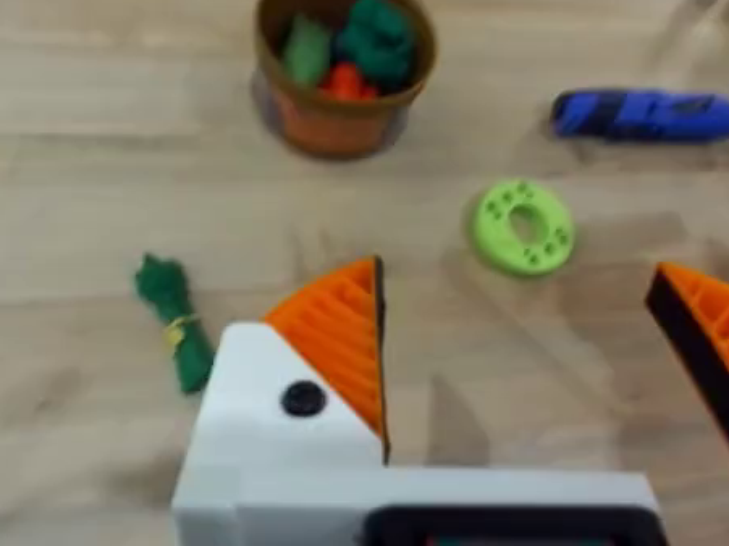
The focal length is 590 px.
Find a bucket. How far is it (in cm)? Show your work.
Location: (337, 128)
Opposite edges: (257, 62), (434, 62)
Size in pixels = 434 - 257 = 177 px
True size ≈ 13.6 cm
Depth = focal length × true size / size in pixels = 590 × 13.6 / 177 = 45.3 cm
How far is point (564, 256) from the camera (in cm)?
50.1
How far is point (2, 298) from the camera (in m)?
0.408
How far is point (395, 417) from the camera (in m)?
0.440
